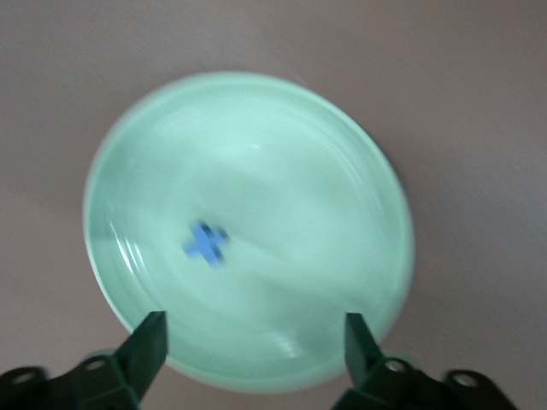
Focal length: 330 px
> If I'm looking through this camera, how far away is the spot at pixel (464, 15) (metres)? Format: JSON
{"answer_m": 0.177}
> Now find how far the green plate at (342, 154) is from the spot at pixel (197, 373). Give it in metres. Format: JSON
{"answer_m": 0.176}
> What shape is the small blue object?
A cross or X shape.
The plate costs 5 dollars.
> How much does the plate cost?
The plate costs 5 dollars.
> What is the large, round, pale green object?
It is a plate.
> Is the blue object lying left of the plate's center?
Yes, it is left of the plate's center.
